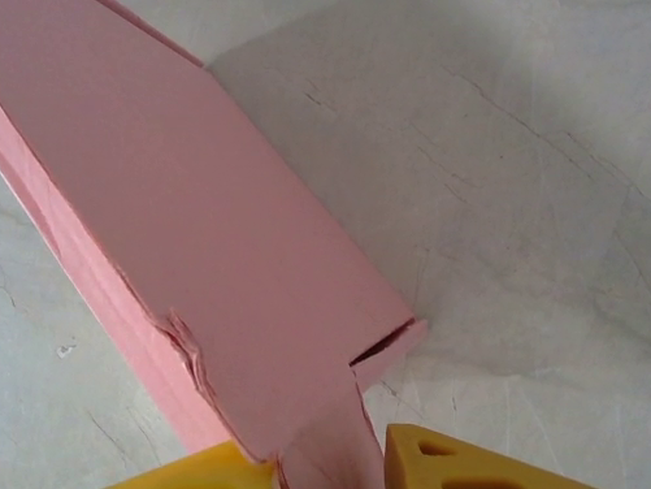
line length the box at (165, 208) to the spot at (303, 332) (m) = 0.04
camera-to-spot at (59, 122) distance (m) = 0.09
more distant: the box at (165, 208) or the spot at (254, 109) = spot at (254, 109)
the spot at (17, 345) minus the spot at (459, 476) depth (m) = 0.18
